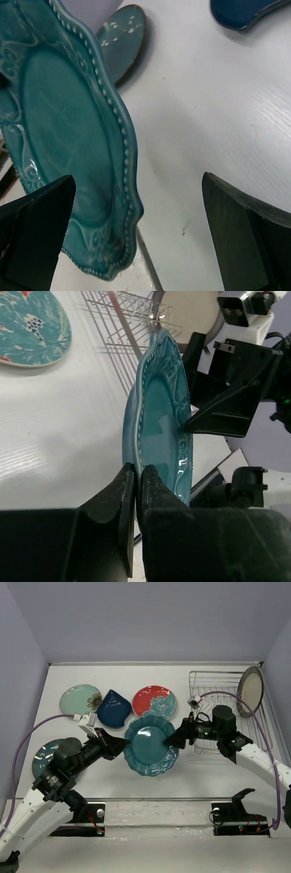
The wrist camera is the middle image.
Of the rack at (118, 314) and the surface at (89, 310), the more remote from the camera is the surface at (89, 310).
Along the optical axis, the surface at (186, 309) is offset behind the surface at (118, 528) by 54.4 cm.
Of the surface at (176, 308) and the surface at (139, 350), the shallower in depth is the surface at (139, 350).
The surface at (244, 453) lies at roughly 82.0 cm from the camera.
The depth of the surface at (6, 392) is 35.2 cm.
The estimated distance from the surface at (6, 392) to the rack at (118, 314) is 24.6 cm.
